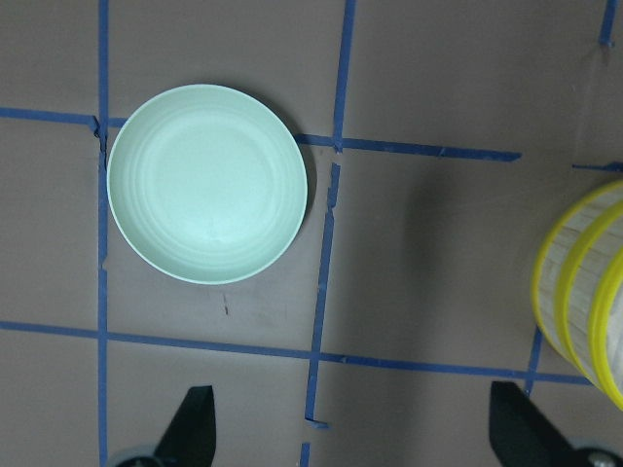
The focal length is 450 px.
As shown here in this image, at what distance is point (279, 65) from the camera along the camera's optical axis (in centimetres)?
44.5

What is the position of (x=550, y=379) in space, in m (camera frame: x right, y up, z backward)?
(0.272, -0.166, -0.518)

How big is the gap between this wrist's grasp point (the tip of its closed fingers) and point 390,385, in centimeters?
38.9

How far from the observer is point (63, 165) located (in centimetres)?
46.9

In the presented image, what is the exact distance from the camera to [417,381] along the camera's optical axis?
52.1 cm

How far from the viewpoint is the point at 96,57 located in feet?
1.456

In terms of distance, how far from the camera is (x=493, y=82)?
446 mm

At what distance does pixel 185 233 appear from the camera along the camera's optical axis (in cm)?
48.0

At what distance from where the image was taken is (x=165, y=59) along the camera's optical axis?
0.443 m

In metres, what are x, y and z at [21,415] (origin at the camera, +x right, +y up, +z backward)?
(-0.350, -0.217, -0.538)

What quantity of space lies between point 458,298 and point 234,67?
0.339 metres

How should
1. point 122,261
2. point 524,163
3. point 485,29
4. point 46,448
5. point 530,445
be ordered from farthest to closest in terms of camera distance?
1. point 46,448
2. point 122,261
3. point 524,163
4. point 485,29
5. point 530,445

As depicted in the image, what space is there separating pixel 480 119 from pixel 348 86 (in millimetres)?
137

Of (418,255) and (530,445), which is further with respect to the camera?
(418,255)

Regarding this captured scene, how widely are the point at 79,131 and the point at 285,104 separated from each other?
0.213 m

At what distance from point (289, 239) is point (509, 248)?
236 millimetres

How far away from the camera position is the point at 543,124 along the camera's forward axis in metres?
0.454

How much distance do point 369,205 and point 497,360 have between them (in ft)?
0.765

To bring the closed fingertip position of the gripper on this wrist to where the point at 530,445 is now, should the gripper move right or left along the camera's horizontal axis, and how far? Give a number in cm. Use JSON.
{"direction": "right", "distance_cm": 4.5}

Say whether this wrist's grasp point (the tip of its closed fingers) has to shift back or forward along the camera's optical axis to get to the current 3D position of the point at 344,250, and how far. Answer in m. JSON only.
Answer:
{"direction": "forward", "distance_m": 0.328}

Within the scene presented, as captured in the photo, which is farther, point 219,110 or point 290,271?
point 290,271

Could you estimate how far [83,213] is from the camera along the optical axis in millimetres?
481

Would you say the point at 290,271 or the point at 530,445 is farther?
the point at 290,271

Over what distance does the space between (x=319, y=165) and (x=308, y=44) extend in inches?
4.66

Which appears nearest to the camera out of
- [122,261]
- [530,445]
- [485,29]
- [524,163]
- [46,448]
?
[530,445]

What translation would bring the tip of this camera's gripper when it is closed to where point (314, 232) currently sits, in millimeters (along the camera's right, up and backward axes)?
(-11, 61, -325)

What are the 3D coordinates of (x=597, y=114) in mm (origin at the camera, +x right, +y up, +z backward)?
(284, 121, -451)
